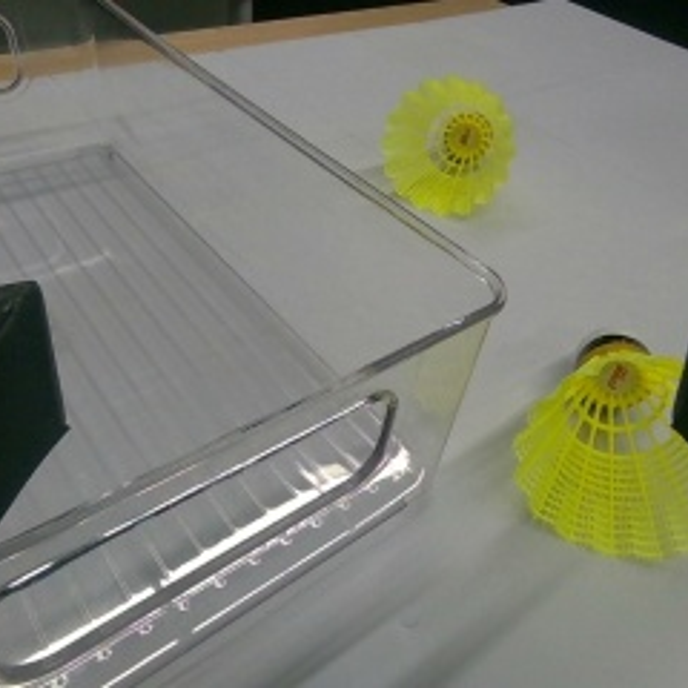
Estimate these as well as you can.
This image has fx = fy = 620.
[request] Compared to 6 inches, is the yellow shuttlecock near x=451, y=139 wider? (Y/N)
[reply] N
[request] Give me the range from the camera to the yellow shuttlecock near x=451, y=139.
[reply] 12 inches
